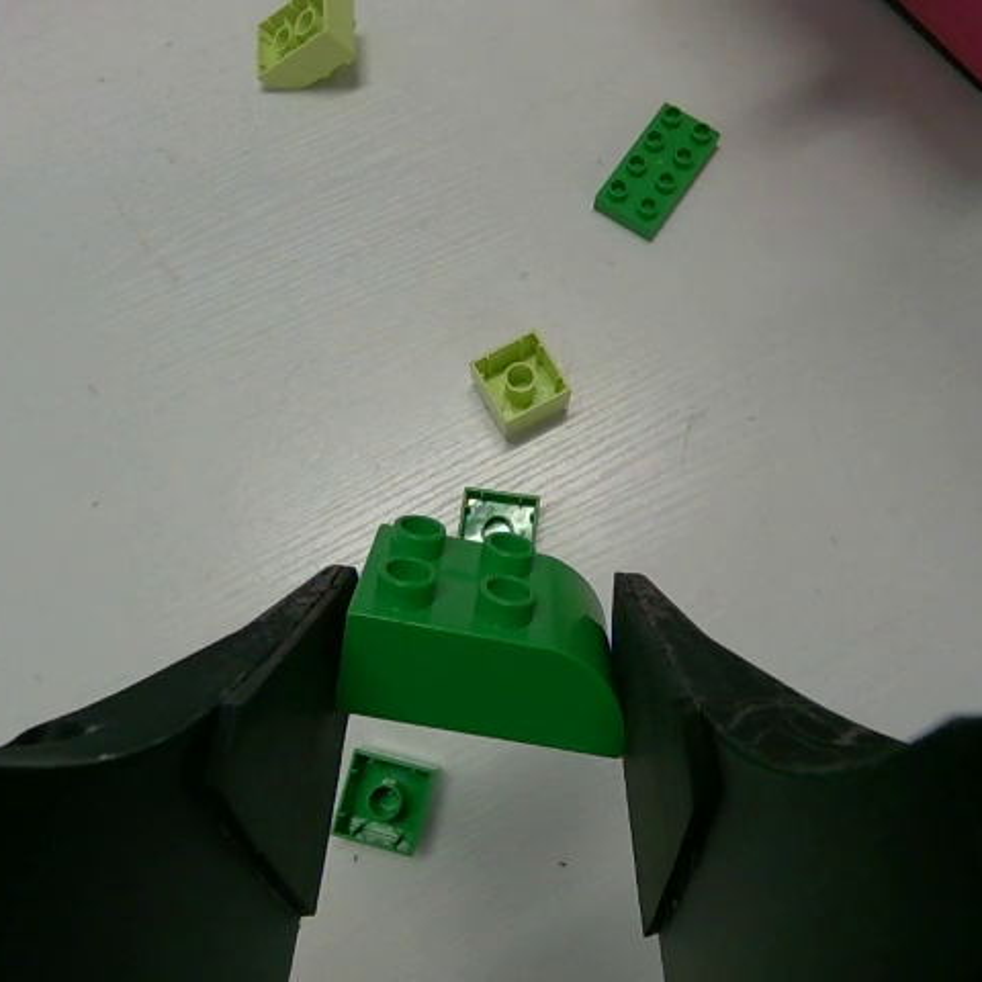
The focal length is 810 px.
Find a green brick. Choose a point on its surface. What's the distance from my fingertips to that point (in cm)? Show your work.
Where the fingertips would meet: at (485, 589), depth ~ 14.9 cm
Green brick: at (674, 152), depth ~ 37.3 cm
Ahead = object depth - fingertip depth = 37.3 - 14.9 = 22.4 cm
Right of the fingertips ~ 8.0 cm
Down from the fingertips ~ -17.8 cm
Distance = sqrt(ahead**2 + right**2 + down**2) = sqrt(22.4**2 + 8.0**2 + (-17.8)**2) = 29.7 cm
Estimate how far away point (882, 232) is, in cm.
37.7
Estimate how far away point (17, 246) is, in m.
0.37
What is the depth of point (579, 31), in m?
0.40
